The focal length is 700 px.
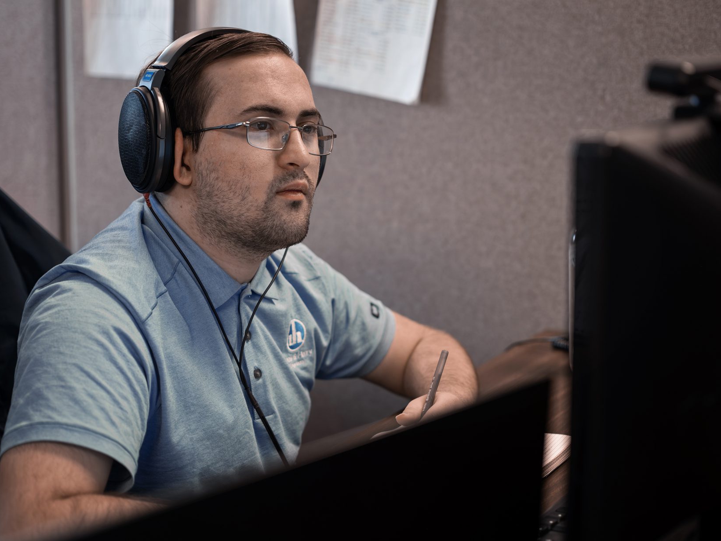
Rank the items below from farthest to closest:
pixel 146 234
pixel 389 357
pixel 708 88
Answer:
pixel 389 357 → pixel 146 234 → pixel 708 88

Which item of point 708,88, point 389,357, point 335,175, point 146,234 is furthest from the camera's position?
point 335,175

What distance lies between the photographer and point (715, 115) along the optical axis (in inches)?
15.0

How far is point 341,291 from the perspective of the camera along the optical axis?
114 cm

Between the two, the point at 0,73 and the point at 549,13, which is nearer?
the point at 549,13

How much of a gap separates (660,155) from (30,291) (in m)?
0.97

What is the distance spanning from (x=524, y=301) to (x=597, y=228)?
1067 mm

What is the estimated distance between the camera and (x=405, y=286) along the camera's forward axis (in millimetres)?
1471

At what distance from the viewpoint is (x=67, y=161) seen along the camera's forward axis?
1725 mm

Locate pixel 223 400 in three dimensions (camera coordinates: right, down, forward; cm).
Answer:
(-17, 16, 85)

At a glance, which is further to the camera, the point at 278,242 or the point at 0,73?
the point at 0,73

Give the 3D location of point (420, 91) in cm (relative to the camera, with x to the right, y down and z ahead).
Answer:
(12, -36, 139)

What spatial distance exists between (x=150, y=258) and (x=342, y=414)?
2.62ft

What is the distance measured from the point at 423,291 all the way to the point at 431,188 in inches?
8.4

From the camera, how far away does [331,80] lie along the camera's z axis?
1.44 metres

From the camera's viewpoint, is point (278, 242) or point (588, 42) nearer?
point (278, 242)

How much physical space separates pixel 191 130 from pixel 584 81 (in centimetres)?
73

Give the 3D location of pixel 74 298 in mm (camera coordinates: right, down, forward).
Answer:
(-307, 30, 760)

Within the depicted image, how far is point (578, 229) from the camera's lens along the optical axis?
364 mm

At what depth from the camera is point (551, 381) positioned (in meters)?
0.42

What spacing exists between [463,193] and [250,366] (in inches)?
25.7

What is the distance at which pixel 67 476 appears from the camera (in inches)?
25.2

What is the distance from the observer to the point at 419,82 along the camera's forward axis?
137 centimetres
